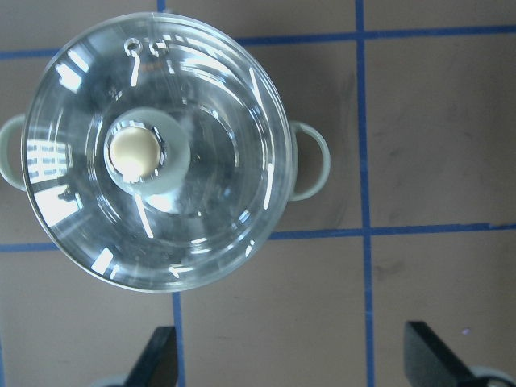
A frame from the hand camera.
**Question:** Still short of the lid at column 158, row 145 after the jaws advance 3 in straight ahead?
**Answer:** yes

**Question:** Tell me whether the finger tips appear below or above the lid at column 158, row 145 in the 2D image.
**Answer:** below

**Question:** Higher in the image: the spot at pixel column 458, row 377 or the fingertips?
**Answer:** the fingertips

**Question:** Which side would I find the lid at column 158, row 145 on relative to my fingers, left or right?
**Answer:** left

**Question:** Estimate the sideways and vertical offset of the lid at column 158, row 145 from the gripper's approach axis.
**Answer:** left by 3.7 in and up by 3.3 in

